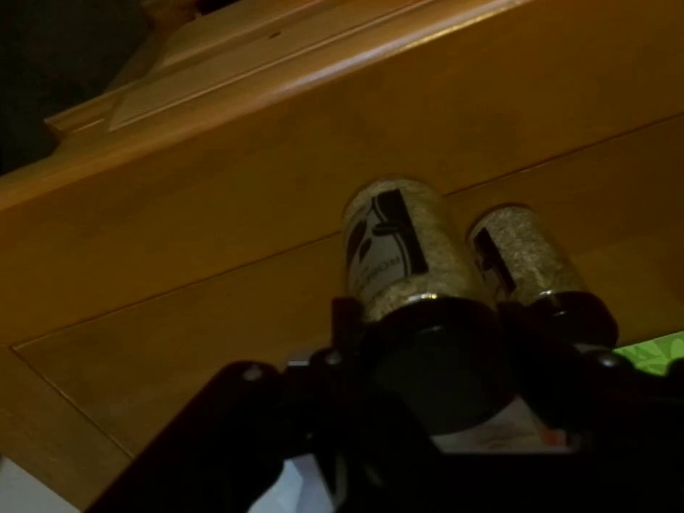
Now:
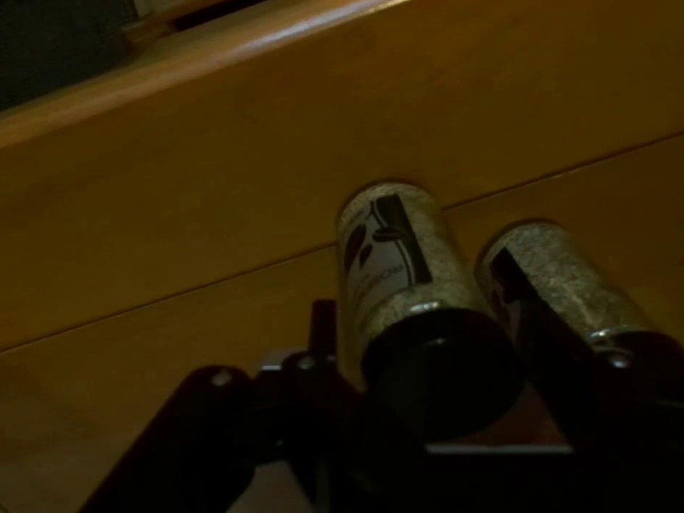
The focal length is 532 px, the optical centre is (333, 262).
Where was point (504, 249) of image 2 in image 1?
[484, 228]
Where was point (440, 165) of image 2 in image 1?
[435, 166]
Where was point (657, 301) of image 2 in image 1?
[611, 262]
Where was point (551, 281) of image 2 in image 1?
[515, 254]
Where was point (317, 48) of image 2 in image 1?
[339, 88]
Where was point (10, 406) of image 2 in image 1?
[111, 355]
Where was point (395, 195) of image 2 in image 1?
[397, 191]
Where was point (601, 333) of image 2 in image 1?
[548, 292]
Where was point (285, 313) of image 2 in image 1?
[318, 280]
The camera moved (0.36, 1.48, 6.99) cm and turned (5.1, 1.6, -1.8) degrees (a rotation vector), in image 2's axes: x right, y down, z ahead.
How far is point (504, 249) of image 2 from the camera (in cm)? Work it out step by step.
Same point in image 1: (484, 228)
Lens distortion: small
Corrected for the turn = (484, 228) rotated by (-5.1, -1.6, 1.8) degrees = (468, 280)
Disparity in x = 468 - 504 = -36 px
Pixels from centre = 468 - 333 = 135 px
Depth = (focal length × move right - pixels from centre × move ahead) / disparity = (532 × 0.36 - 135 × 6.99) / (-36) = (191.52 - 943.65) / (-36) = -752.13 / (-36) = 20.9 cm
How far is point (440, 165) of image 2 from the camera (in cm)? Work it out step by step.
Same point in image 1: (435, 166)
Lens distortion: small
Corrected for the turn = (435, 166) rotated by (-5.1, -1.6, 1.8) degrees = (421, 218)
Disparity in y = 218 - 165 = 53 px
Pixels from centre = 218 - 262 = -44 px
Depth = (focal length × move down - pixels from centre × move ahead) / disparity = (532 × 1.48 - (-44) × 6.99) / 53 = (787.36 - (-307.56)) / 53 = 1094.92 / 53 = 20.7 cm
